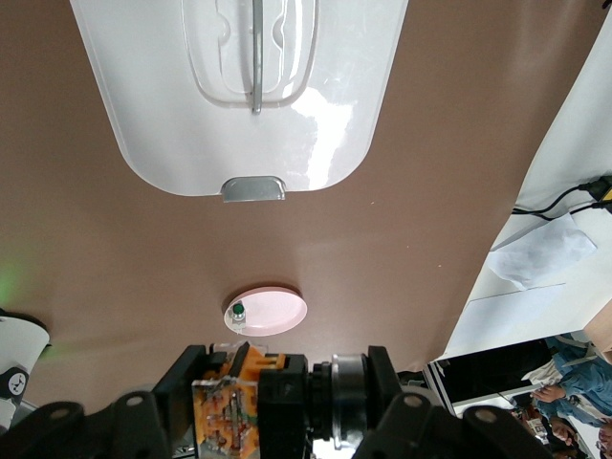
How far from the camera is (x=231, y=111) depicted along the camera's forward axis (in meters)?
0.313

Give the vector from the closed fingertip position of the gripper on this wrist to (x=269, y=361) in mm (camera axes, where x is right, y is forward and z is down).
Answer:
(-5, -23, -13)

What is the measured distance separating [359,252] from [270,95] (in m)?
0.469

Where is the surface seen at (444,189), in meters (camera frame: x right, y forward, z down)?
(0.236, 0.647, -0.076)

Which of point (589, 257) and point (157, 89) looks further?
point (589, 257)

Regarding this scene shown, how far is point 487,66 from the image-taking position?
0.489m

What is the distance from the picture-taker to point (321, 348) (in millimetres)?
1014

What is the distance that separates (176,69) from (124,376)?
0.887 metres

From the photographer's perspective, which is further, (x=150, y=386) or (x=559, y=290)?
(x=559, y=290)

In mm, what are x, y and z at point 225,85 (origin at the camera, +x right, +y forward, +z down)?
(-68, 299, -120)

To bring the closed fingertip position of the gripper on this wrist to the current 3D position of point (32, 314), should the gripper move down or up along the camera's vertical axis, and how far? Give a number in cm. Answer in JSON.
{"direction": "down", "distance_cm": 8.9}

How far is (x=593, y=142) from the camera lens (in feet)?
2.089

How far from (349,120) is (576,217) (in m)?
0.709

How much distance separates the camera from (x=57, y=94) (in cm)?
41.5

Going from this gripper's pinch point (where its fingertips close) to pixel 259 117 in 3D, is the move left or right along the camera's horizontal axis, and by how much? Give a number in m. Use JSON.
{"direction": "left", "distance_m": 0.033}

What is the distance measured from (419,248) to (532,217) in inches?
9.69

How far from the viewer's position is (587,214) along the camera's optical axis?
795mm

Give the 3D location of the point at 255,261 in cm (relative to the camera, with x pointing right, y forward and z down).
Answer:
(-10.0, 69.6, 5.2)

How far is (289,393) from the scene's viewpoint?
0.128 m

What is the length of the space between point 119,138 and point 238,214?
29.8 centimetres

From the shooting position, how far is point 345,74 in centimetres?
30.9

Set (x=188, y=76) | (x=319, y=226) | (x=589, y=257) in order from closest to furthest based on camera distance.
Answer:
1. (x=188, y=76)
2. (x=319, y=226)
3. (x=589, y=257)

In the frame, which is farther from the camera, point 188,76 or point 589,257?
point 589,257

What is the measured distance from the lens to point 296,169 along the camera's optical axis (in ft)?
1.211

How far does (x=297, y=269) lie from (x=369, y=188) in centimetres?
22.5

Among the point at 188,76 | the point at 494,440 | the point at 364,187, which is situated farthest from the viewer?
the point at 364,187

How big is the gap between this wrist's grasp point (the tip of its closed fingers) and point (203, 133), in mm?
232
